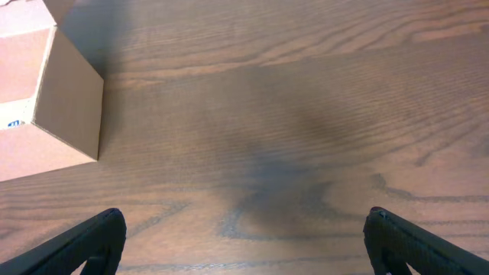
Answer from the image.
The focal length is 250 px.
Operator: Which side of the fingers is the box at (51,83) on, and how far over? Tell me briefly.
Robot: Something like 0.199 m left.
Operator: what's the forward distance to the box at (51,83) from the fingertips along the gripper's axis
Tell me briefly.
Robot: Something like 0.182 m.
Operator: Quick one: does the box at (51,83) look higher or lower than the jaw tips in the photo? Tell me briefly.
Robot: In the photo, the box at (51,83) appears higher than the jaw tips.
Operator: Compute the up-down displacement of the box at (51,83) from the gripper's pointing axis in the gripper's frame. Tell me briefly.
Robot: Go 0.015 m up.
